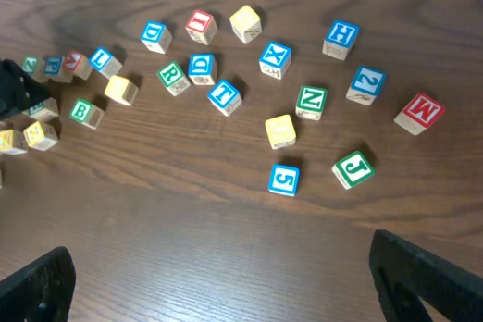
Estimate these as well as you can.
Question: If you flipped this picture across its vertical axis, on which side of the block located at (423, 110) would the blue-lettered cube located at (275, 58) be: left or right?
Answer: right

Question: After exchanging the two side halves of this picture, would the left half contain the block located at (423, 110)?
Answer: yes

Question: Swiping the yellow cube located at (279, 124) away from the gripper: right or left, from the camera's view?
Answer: right

